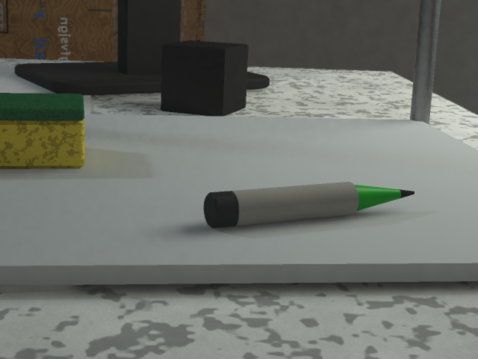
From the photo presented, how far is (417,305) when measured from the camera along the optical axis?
0.287 m

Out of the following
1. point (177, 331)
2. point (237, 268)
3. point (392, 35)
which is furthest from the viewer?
point (392, 35)

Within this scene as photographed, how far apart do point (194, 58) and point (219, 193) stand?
33.3 cm

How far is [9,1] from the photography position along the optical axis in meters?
1.678

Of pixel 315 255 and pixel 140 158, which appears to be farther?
pixel 140 158

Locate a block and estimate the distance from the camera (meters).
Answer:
[204,78], 0.647 meters

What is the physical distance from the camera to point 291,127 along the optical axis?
564mm

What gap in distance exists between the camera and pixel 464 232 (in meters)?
0.341

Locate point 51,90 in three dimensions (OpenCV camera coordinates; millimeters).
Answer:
(-165, -78, 730)

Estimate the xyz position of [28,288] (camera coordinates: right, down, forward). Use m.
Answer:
(-0.072, 0.037, 0.284)

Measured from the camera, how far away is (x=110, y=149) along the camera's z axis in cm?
47.2

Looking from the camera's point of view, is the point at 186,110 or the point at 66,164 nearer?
the point at 66,164

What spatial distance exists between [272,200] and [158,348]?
10.6cm

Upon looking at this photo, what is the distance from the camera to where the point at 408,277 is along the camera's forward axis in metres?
0.302

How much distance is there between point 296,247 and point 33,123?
0.168m

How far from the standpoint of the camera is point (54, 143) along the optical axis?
416 mm

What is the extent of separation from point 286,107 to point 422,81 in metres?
0.144

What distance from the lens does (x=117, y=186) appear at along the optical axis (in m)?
0.391
